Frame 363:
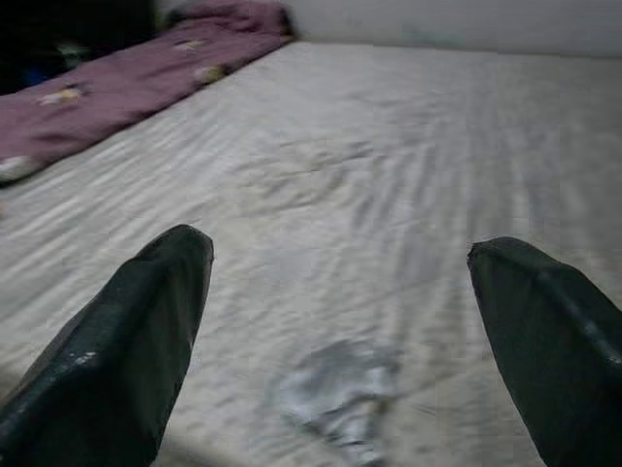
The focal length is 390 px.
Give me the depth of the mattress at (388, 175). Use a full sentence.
The photo places the mattress at (388, 175) at a depth of 605 millimeters.
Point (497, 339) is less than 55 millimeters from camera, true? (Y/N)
N
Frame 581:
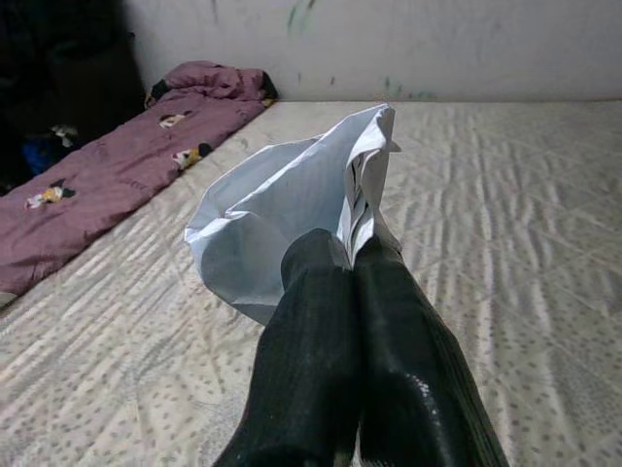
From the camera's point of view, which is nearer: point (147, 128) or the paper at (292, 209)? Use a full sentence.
Between point (147, 128) and the paper at (292, 209), the one more in the foreground is the paper at (292, 209).
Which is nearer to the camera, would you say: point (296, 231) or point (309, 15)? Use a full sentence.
In the depth comparison of point (296, 231) and point (309, 15), the closer one is point (296, 231).
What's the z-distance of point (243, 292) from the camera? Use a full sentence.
From the viewpoint of this photo, point (243, 292) is 114 millimeters away.
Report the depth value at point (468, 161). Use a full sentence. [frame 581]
The estimated depth of point (468, 161) from the camera is 880 millimeters.
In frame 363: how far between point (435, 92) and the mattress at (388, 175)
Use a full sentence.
The segment joining point (435, 92) and the mattress at (388, 175) has a length of 417 millimeters.
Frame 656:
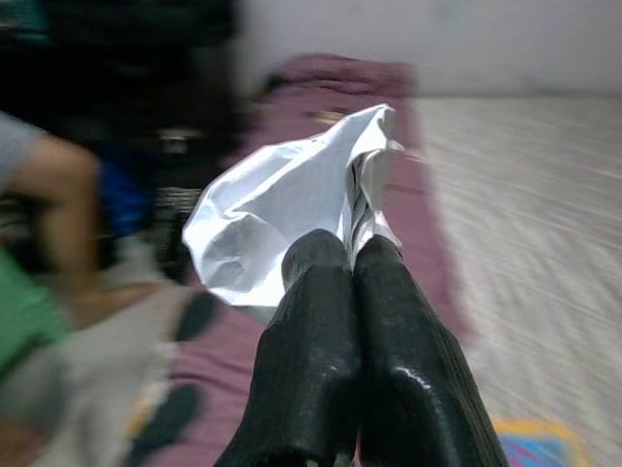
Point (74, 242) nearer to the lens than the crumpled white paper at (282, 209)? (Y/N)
N
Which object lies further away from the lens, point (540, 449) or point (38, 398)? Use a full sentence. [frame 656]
Of the two, point (540, 449) and point (38, 398), the farther is point (38, 398).
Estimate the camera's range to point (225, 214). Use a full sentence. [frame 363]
Point (225, 214) sits 530 millimeters from the camera.
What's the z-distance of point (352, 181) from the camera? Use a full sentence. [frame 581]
Point (352, 181) appears at a camera distance of 99 millimeters.
